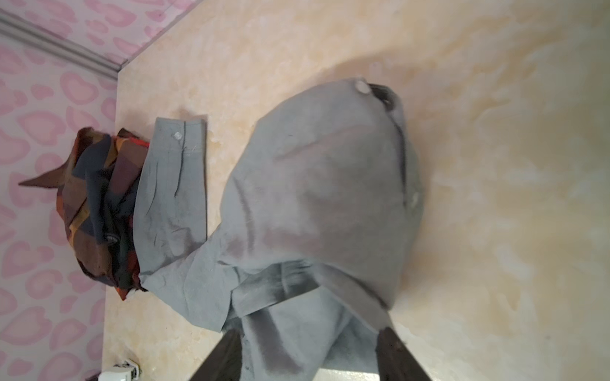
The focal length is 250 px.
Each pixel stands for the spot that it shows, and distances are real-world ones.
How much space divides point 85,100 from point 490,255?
86.1 centimetres

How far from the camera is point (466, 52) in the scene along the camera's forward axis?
206mm

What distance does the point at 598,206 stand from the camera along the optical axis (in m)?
0.153

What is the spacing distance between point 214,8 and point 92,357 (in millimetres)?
793

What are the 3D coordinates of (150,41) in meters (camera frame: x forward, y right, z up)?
(0.573, -0.348, 0.313)

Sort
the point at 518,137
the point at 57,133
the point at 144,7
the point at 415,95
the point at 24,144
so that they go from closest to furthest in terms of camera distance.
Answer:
1. the point at 518,137
2. the point at 415,95
3. the point at 144,7
4. the point at 24,144
5. the point at 57,133

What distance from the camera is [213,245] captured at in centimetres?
31.3

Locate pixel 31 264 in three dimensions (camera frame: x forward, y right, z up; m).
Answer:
(0.532, -0.595, -0.151)

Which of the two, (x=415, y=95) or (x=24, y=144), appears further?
(x=24, y=144)

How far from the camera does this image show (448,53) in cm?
21.3

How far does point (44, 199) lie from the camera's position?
558 mm

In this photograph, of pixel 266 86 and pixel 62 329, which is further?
pixel 62 329

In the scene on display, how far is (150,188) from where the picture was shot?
389 mm

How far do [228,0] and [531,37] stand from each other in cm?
40.1

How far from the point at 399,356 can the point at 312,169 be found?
123 millimetres

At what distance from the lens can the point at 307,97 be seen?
0.697ft

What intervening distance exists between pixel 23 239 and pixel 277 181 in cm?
68.0

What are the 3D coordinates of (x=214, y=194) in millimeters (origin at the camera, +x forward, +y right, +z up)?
(373, -137, -7)

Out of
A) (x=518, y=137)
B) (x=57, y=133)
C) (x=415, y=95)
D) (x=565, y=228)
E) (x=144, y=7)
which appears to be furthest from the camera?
(x=57, y=133)

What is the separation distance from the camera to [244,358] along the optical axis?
27.4 centimetres

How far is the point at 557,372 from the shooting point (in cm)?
15.4
